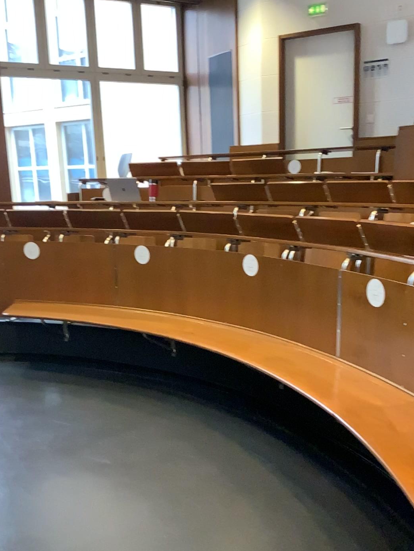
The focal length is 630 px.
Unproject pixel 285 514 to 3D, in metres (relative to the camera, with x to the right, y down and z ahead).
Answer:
(0.35, 1.08, 2.81)

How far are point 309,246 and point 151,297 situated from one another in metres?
1.53

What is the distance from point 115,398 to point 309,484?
5.68 ft

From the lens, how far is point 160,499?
9.80 feet

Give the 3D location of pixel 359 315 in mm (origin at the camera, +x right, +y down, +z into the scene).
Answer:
(808, 211, 3330)

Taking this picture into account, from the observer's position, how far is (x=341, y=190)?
4.76m

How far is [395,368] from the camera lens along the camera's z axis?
301 centimetres

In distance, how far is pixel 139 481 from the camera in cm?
317

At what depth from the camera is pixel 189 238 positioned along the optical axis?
4579 mm

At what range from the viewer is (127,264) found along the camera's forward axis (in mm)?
4952

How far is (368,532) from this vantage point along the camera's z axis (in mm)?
2629

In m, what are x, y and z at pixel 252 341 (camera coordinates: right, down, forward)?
(0.27, 0.40, 3.81)

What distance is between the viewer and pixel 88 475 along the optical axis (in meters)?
3.25

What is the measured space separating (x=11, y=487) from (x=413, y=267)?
224cm

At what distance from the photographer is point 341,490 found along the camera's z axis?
118 inches
